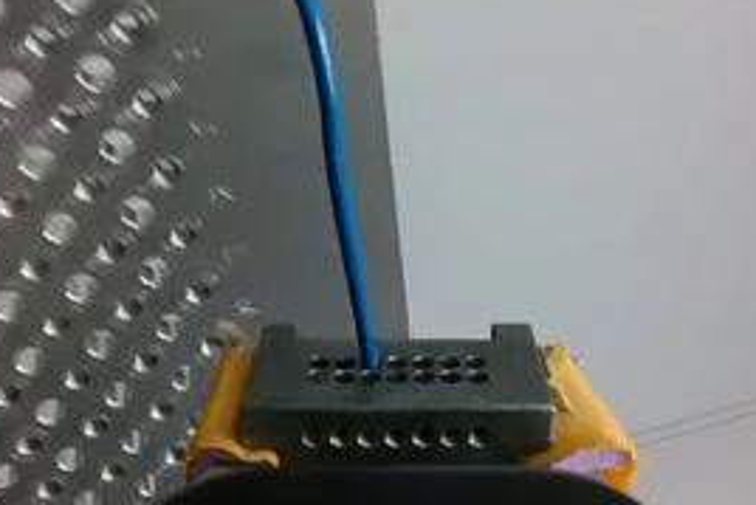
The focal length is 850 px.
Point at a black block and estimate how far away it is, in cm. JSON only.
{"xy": [401, 387], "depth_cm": 11.1}
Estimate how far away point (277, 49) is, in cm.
21.8
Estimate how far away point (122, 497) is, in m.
0.280
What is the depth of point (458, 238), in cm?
109.7
